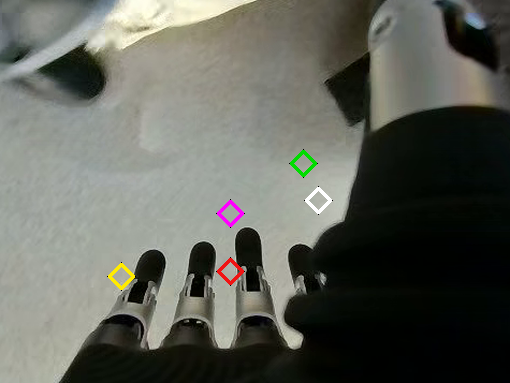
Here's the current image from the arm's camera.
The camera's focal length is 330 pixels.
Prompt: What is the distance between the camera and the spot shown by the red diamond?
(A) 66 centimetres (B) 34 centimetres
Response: B

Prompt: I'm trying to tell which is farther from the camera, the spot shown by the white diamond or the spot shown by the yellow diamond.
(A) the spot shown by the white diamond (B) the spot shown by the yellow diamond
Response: A

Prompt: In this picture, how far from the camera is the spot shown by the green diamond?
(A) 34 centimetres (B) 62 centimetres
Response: A

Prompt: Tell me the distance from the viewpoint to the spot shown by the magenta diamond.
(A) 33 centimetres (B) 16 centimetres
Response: A

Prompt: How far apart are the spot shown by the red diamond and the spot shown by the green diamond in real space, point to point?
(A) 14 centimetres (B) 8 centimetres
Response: A

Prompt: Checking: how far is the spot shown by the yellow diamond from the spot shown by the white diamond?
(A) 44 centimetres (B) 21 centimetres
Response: B

